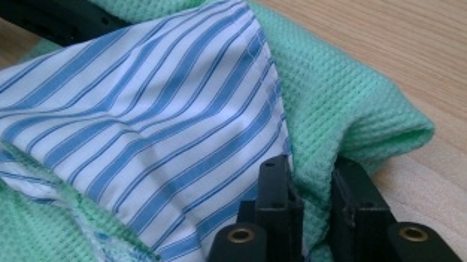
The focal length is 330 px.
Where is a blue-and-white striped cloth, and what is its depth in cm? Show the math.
Location: (138, 116)
Edge pixels: (26, 195), (283, 112)
Size in the image = √((283 − 26)² + (195 − 112)²) = 270 px
Actual size ≈ 7.5 cm
Distance from the camera = focal length × actual size / size in the image = 330 × 7.5 / 270 = 9.2 cm
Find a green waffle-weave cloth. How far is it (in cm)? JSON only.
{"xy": [352, 119], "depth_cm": 8.8}
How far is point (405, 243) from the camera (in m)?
0.06
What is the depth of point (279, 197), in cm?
7.4
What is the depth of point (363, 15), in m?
0.15
